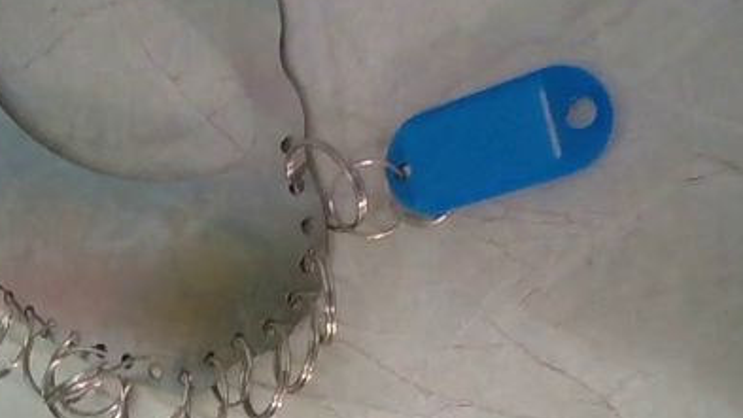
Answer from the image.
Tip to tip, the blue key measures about 2 inches.
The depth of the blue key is 6 inches.
